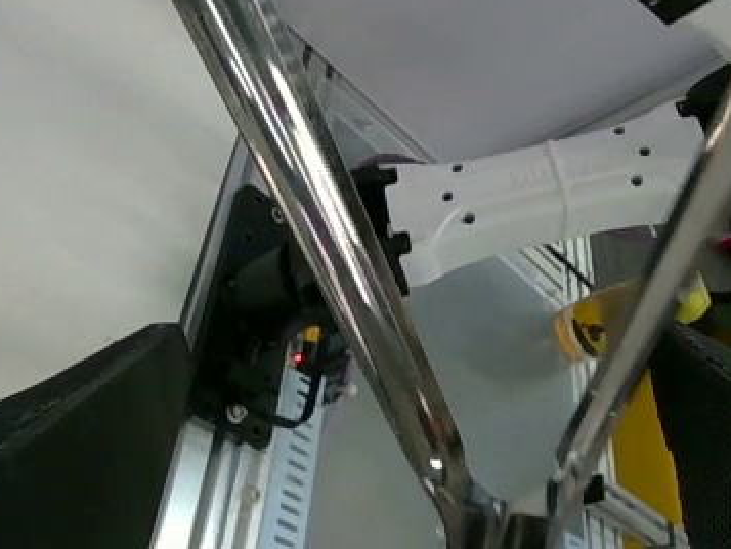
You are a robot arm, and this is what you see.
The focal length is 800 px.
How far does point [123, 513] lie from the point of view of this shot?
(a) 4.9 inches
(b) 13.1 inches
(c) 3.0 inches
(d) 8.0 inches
(a) 4.9 inches
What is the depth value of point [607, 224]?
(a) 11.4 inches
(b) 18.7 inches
(b) 18.7 inches
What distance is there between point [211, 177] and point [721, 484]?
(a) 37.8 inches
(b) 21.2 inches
(b) 21.2 inches
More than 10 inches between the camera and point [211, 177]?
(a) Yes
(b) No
(a) Yes
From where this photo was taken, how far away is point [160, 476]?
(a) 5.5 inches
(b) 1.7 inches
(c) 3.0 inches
(a) 5.5 inches
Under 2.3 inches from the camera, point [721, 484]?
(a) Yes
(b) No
(b) No
